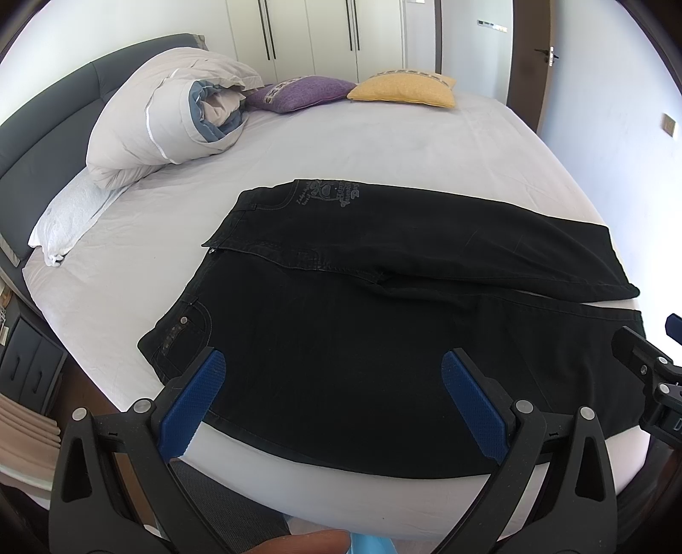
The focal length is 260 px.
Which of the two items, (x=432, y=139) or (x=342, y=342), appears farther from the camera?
(x=432, y=139)

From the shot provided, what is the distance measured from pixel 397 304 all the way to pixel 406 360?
0.083 meters

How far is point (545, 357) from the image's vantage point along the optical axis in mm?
265

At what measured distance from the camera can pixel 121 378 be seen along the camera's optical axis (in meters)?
0.341

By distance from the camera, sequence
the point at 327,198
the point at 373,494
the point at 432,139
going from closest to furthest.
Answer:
the point at 373,494 < the point at 327,198 < the point at 432,139

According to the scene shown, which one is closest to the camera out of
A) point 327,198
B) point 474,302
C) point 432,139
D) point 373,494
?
point 373,494

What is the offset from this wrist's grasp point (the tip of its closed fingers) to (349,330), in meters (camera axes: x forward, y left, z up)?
(0.208, -0.019, -0.036)

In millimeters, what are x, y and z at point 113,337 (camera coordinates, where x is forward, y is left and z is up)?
(399, 470, -131)

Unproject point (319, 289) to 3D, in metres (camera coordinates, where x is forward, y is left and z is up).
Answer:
(0.390, 0.024, -0.019)

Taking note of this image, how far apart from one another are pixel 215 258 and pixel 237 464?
1.159 ft

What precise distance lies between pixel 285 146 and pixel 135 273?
0.597 metres

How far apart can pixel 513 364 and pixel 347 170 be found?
0.582m

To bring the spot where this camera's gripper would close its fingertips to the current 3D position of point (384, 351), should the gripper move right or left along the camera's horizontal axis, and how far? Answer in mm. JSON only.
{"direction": "right", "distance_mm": 61}

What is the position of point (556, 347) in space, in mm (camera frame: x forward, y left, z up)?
(269, -317, -103)

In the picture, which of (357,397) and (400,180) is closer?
(357,397)

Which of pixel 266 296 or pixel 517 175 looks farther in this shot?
pixel 517 175

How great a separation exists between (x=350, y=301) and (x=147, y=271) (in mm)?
480

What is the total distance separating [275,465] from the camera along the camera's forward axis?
269 mm

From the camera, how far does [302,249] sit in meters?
0.440

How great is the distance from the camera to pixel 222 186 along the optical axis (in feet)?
2.244

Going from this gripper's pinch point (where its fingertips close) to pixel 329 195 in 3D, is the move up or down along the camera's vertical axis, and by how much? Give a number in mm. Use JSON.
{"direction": "up", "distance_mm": 190}

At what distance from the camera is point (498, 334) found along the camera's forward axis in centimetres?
30.5

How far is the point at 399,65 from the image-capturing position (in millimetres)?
1626

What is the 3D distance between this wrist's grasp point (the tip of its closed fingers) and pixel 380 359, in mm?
200

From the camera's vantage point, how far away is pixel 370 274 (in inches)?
15.72

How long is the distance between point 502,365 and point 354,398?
0.196 m

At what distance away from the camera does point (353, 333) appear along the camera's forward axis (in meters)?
0.336
